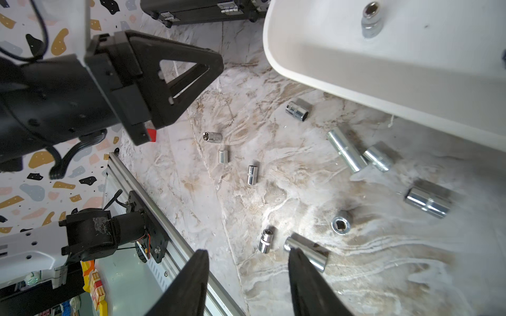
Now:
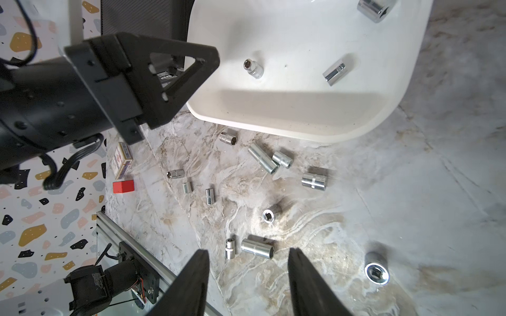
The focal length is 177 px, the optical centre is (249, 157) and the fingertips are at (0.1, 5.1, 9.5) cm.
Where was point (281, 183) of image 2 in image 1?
[362, 188]
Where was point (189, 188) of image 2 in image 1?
[226, 159]
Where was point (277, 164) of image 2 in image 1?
[367, 163]
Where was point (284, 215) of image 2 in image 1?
[354, 227]
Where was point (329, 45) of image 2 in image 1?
out of view
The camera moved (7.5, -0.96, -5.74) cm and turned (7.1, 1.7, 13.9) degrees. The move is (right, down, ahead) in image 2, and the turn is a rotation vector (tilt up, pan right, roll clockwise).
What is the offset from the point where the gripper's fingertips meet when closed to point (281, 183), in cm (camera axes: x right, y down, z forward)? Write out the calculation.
Same point in image 1: (362, 188)
Lens distortion: small
Corrected for the turn = (362, 188) rotated by (-7.1, -1.7, -13.9) degrees = (364, 182)
Parallax in x = 364 − 281 = 83 px
Pixels from centre = 364 − 249 = 115 px
Depth = (focal length × move right − pixels from centre × move ahead) ÷ parallax = (177 × 7.5 − 115 × (-5.74)) ÷ 83 = (1327.5 − (-660.1)) ÷ 83 = 1987.6 ÷ 83 = 23.9 cm
Right of the camera = (x − centre x) × depth ÷ focal length = (281 − 249) × 23.9 ÷ 177 = 4.3 cm
Down from the camera = (y − centre y) × depth ÷ focal length = (183 − 157) × 23.9 ÷ 177 = 3.5 cm
From the fingertips = (right, down, depth) − fingertips = (4.3, 3.5, 23.9) − (0.1, 5.1, 9.5) = (4.2, -1.6, 14.4) cm
Would closing now pinch that exact spot? no
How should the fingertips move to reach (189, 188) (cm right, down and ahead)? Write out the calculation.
Same point in image 1: (226, 159)
Lens distortion: small
Corrected for the turn = (226, 159) rotated by (-7.1, -1.7, -13.9) degrees = (224, 187)
Parallax in x = 224 − 189 = 35 px
Pixels from centre = 224 − 249 = -25 px
Depth = (focal length × move right − pixels from centre × move ahead) ÷ parallax = (177 × 7.5 − (-25) × (-5.74)) ÷ 35 = (1327.5 − 143.5) ÷ 35 = 1184 ÷ 35 = 33.8 cm
Right of the camera ≈ -11.3 cm
Down from the camera ≈ 5.7 cm
From the fingertips = (right, down, depth) − fingertips = (-11.3, 5.7, 33.8) − (0.1, 5.1, 9.5) = (-11.4, 0.6, 24.3) cm
Would closing now pinch that exact spot? no
